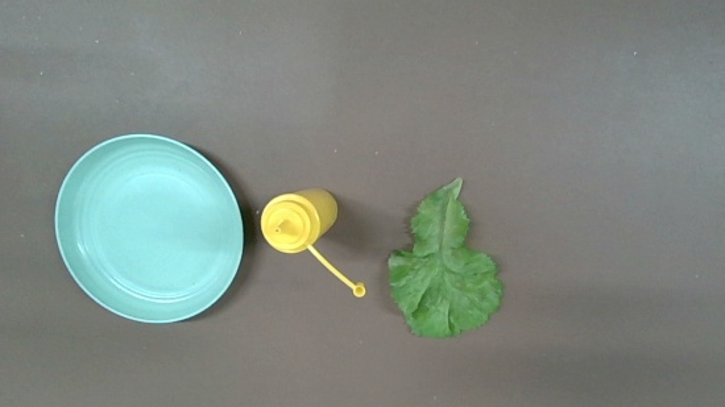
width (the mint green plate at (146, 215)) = 20 cm.
